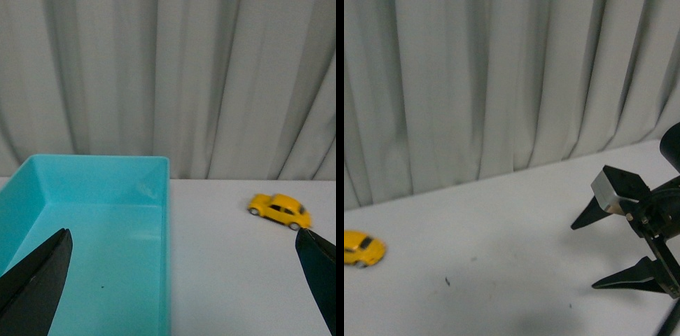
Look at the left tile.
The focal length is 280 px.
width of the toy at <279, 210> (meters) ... 0.049
